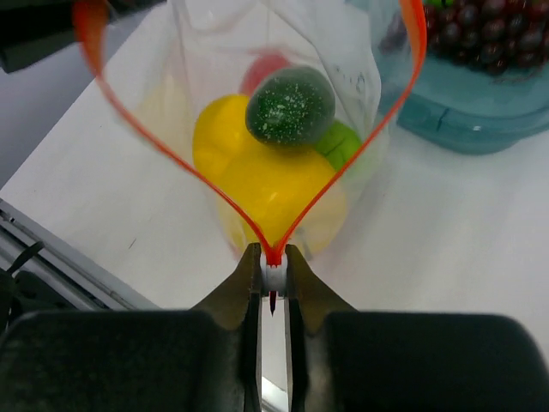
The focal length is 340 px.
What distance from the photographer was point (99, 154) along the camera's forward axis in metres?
0.491

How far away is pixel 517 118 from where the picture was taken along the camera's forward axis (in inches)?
10.38

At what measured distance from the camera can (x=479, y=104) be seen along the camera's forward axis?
1.209 ft

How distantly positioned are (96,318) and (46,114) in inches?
26.76

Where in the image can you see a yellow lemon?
[274, 190]

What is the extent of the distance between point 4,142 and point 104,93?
180mm

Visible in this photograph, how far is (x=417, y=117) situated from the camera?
0.297 m

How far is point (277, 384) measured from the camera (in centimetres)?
30.2

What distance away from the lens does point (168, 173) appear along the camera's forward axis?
44.0cm

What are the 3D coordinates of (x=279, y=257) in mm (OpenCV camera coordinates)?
(0, 18, 127)

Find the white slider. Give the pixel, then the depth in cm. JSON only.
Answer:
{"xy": [273, 275], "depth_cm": 12.3}

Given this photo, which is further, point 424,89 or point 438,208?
point 424,89

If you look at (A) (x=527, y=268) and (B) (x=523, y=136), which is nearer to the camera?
(B) (x=523, y=136)

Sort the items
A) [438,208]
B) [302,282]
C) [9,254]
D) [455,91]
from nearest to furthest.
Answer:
1. [302,282]
2. [438,208]
3. [455,91]
4. [9,254]

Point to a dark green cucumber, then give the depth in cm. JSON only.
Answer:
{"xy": [291, 105], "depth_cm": 19.1}

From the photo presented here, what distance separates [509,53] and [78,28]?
1.319 ft

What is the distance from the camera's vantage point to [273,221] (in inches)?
7.66

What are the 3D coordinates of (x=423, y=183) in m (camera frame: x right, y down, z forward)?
(0.151, -0.028, 0.347)

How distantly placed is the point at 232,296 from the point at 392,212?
28.5 centimetres

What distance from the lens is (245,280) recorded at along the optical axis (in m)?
0.101
